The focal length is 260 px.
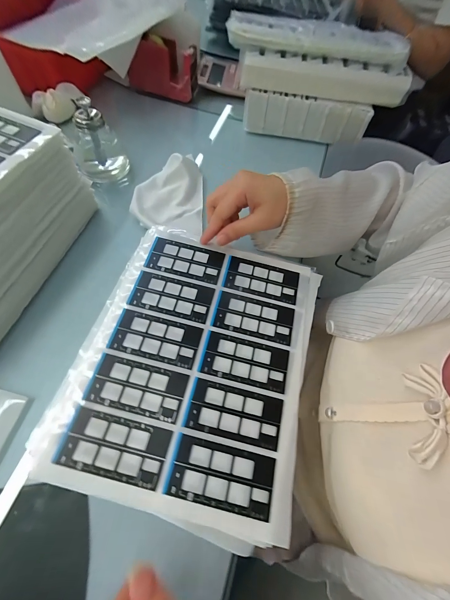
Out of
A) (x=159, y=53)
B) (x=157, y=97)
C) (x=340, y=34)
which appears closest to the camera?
(x=340, y=34)

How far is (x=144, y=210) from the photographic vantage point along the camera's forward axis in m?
0.387

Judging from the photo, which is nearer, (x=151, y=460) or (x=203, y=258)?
(x=151, y=460)

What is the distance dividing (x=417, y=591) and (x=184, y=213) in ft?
1.424

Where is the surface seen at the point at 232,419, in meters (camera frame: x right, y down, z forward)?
(0.007, 0.112, 0.245)

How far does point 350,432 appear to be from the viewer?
249 millimetres

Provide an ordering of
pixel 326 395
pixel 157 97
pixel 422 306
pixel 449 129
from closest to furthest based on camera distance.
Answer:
pixel 422 306 → pixel 326 395 → pixel 157 97 → pixel 449 129

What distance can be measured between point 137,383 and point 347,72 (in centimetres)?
55.2

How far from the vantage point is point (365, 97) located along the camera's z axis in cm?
44.4

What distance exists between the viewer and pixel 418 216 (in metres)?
0.282

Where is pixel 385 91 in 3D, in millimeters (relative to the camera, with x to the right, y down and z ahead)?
(269, -348, 437)

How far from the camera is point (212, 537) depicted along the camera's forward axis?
207 millimetres

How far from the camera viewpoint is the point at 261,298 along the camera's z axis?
0.305 meters

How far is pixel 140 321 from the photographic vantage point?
0.280 m

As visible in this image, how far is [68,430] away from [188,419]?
0.104 metres

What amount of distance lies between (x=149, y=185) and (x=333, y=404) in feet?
1.265

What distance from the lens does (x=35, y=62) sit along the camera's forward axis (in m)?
0.439

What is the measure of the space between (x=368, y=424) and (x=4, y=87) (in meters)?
0.677

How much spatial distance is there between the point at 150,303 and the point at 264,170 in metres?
0.460

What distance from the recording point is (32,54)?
42.9 centimetres

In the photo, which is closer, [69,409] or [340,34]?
[69,409]

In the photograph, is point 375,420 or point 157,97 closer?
point 375,420

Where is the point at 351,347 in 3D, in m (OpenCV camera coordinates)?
(0.137, 0.051, 0.283)
